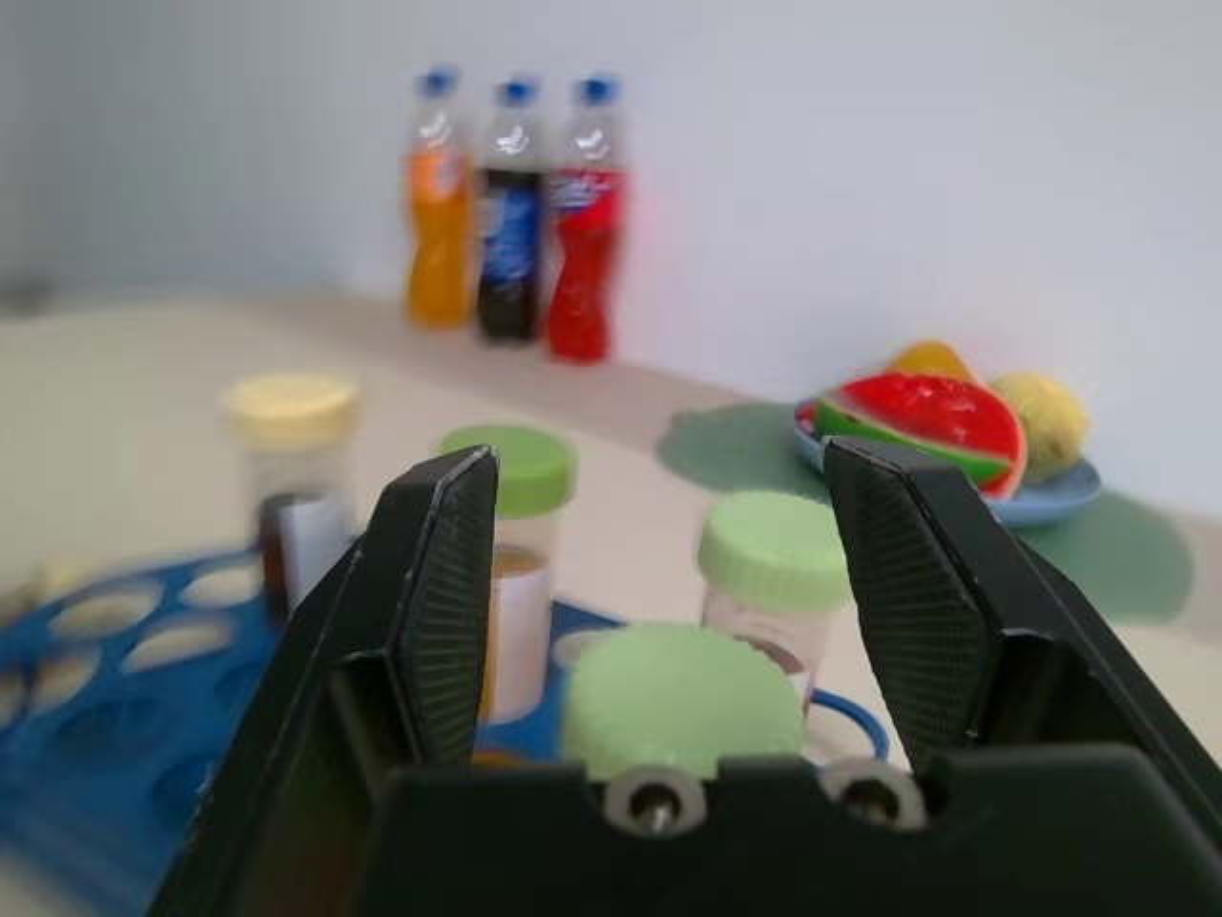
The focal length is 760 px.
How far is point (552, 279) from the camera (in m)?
0.772
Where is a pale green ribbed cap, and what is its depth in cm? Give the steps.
Pixel: (676, 696)
Edges: (565, 703), (798, 699)
Apparent span = sqrt((798 - 565)**2 + (703 - 699)**2) = 233 px
Physical span ~ 3.1 cm
Distance from the camera = focal length * physical span / apparent span = 760 * 3.1 / 233 = 10.1 cm
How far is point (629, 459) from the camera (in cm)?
51.8
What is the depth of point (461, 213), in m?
0.780
